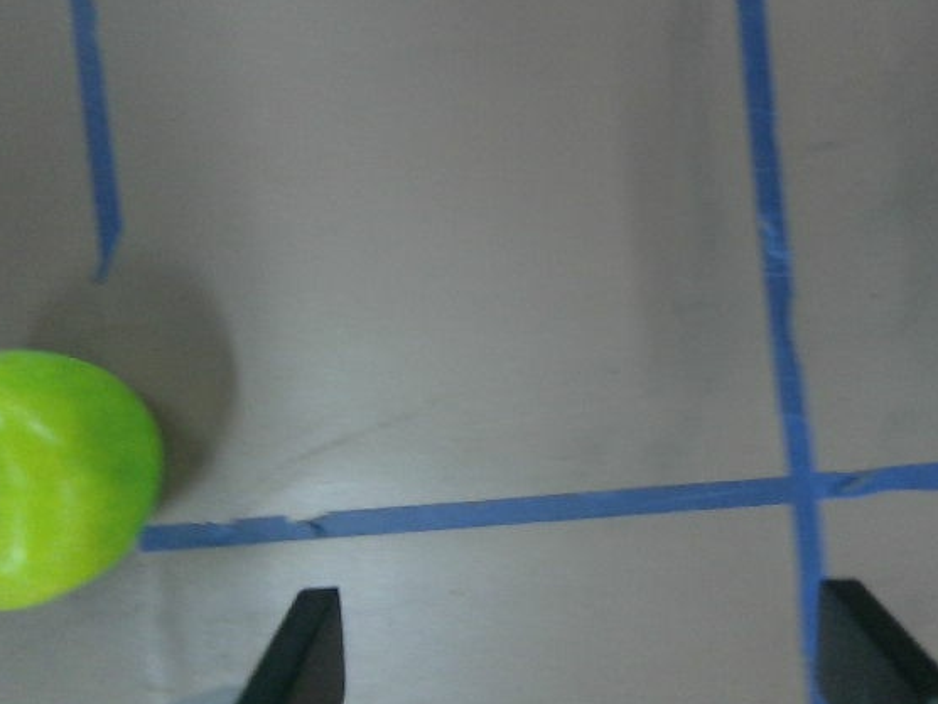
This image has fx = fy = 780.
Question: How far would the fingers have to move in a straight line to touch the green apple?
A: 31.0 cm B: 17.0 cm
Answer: B

